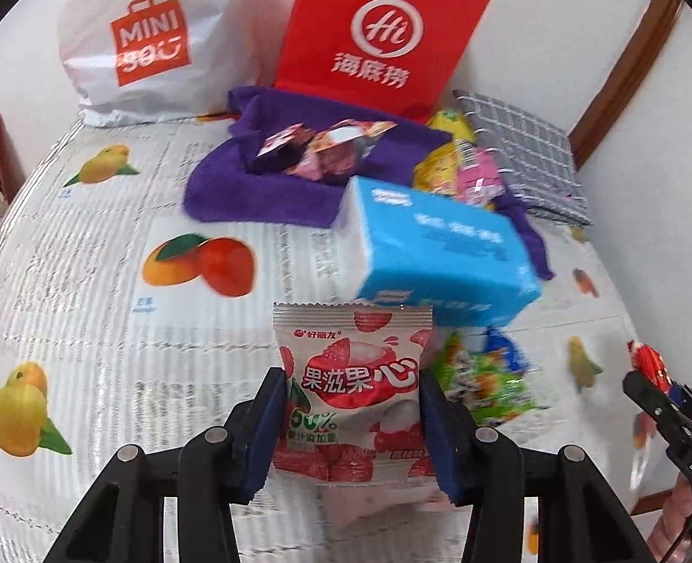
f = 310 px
Which one is less deep in the scene, the point at (568, 263) or the point at (383, 459)?

The point at (383, 459)

From the camera, how far is the point at (490, 161)? Round it.

Approximately 12 inches

Estimate the distance between the camera and the point at (483, 100). Round it.

Approximately 17 inches

Quick one: depth of the point at (393, 220)? Round it.

Approximately 8 inches

Calculate the distance from the point at (508, 360) to the point at (379, 357). Round it.

Approximately 6 inches

